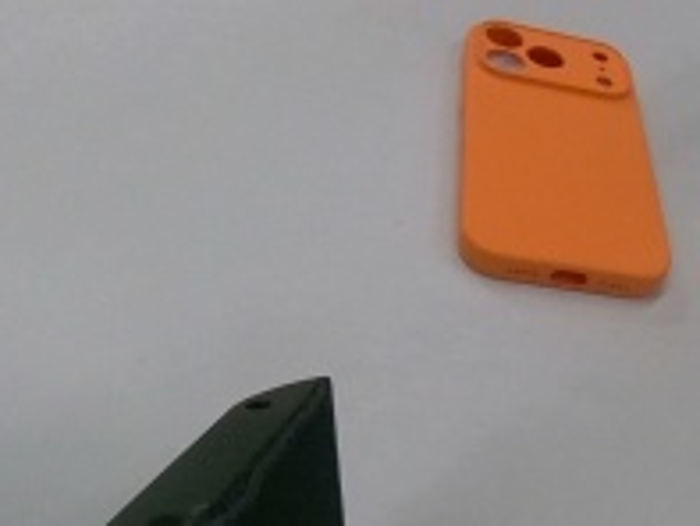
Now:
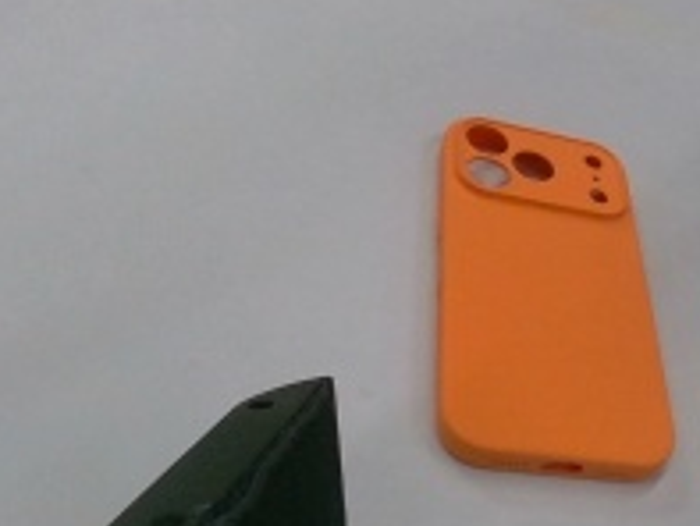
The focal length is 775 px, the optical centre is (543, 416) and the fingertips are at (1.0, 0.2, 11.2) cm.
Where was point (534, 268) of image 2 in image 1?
[545, 131]
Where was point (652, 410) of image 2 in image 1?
[650, 233]
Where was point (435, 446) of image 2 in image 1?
[456, 260]
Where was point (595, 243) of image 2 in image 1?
[600, 115]
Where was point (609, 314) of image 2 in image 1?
[613, 166]
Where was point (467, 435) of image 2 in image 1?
[484, 245]
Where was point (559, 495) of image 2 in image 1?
[566, 302]
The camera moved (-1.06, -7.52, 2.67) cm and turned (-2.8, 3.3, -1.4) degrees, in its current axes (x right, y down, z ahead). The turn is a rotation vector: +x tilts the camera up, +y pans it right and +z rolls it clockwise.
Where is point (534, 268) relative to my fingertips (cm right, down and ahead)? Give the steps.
Match in image 1: (545, 131)
Lens distortion: small
Corrected for the turn = (545, 131) rotated by (2.8, -3.3, 1.4) degrees = (508, 86)
Parallax in y = 86 - 268 = -182 px
Pixels from centre = 86 - 416 = -330 px
Depth = (focal length * move down - pixels from centre * move ahead) / parallax = (775 * (-7.52) - (-330) * 2.67) / (-182) = (-5828 - (-881.1)) / (-182) = -4946.9 / (-182) = 27.2 cm
Right of the camera = (x - centre x) * depth / focal length = (534 - 543) * 27.2 / 775 = -0.3 cm
Down from the camera = (y - centre y) * depth / focal length = (268 - 416) * 27.2 / 775 = -5.2 cm
Offset = (right, down, depth) - fingertips = (-0.3, -5.2, 27.2) - (1.0, 0.2, 11.2) = (-1.3, -5.4, 16.0) cm
Would closing now pinch that exact spot? no
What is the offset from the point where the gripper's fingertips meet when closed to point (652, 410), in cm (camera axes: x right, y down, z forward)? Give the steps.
Match in image 1: (650, 233)
Lens distortion: small
Corrected for the turn = (650, 233) rotated by (2.8, -3.3, 1.4) degrees = (611, 196)
Parallax in y = 196 - 410 = -214 px
Pixels from centre = 196 - 416 = -220 px
Depth = (focal length * move down - pixels from centre * move ahead) / parallax = (775 * (-7.52) - (-220) * 2.67) / (-214) = (-5828 - (-587.4)) / (-214) = -5240.6 / (-214) = 24.5 cm
Right of the camera = (x - centre x) * depth / focal length = (652 - 543) * 24.5 / 775 = 3.4 cm
Down from the camera = (y - centre y) * depth / focal length = (410 - 416) * 24.5 / 775 = -0.2 cm
Offset = (right, down, depth) - fingertips = (3.4, -0.2, 24.5) - (1.0, 0.2, 11.2) = (2.4, -0.4, 13.3) cm
Would closing now pinch that exact spot? no
